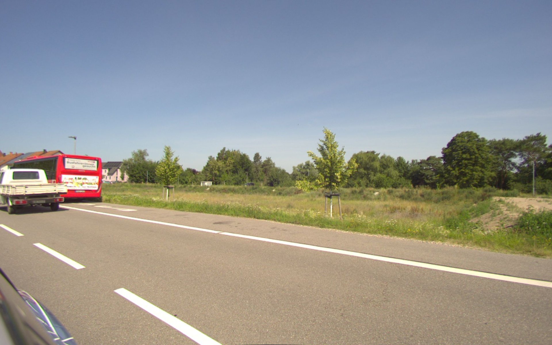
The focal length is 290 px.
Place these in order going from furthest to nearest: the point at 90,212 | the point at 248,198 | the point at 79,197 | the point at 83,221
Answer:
the point at 248,198
the point at 79,197
the point at 90,212
the point at 83,221

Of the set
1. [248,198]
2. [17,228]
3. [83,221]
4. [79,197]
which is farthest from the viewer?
[248,198]

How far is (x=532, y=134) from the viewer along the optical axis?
224 ft

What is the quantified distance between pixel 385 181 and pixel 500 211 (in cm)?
4449

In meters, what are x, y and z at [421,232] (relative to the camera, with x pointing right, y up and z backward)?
(10.93, -4.33, -20.90)

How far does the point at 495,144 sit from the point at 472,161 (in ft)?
78.9

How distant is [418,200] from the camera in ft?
146

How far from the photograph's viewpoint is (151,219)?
35.0 ft

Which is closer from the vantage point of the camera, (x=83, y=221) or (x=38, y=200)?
(x=83, y=221)

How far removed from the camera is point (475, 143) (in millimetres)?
59122

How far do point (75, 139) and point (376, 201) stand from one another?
42341mm

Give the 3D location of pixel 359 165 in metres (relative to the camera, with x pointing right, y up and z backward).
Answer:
(3.40, 0.24, -11.13)

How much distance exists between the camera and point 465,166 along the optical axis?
61.2 meters

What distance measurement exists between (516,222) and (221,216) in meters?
15.5

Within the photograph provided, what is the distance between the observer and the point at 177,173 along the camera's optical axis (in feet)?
66.6

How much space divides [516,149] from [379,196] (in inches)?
1950

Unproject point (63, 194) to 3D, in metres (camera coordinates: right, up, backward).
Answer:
(-8.97, -0.97, -12.39)

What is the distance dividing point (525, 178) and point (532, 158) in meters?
4.91

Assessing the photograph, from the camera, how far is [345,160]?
11.6 m

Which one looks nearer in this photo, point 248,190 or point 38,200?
point 38,200

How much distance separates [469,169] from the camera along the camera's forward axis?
2308 inches

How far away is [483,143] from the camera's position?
193 feet
